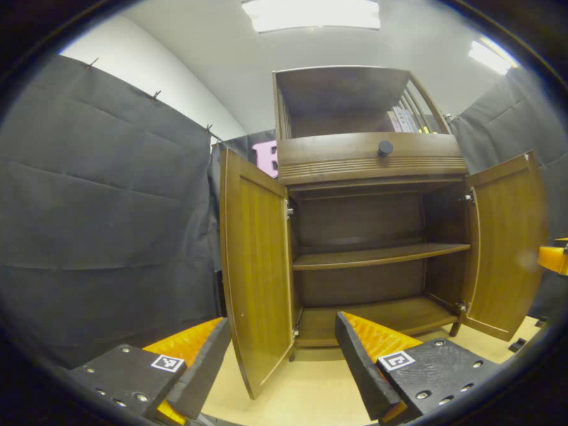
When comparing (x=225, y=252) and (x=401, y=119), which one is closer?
(x=225, y=252)

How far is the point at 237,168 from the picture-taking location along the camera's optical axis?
358 mm

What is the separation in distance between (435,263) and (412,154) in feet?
1.873

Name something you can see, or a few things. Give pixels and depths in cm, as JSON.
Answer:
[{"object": "shoe cabinet", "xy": [371, 167], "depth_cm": 50.4}]

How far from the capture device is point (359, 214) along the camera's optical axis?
79.5 cm

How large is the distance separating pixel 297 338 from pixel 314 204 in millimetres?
583

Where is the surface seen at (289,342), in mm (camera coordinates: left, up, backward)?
(-21, -448, -500)

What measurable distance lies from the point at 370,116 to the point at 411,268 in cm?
84.3

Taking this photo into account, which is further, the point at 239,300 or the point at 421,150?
the point at 421,150

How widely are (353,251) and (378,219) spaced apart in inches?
7.44

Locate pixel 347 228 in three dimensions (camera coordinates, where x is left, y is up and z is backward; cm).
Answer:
(-26.1, -7.0, -80.3)

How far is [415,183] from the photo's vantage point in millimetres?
485

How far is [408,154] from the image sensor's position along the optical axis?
0.473m

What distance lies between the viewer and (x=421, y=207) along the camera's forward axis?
74.5 cm

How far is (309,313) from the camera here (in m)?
0.746

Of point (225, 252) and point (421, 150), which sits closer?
point (225, 252)

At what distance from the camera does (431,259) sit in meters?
0.710

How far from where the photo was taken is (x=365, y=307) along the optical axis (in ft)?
2.479
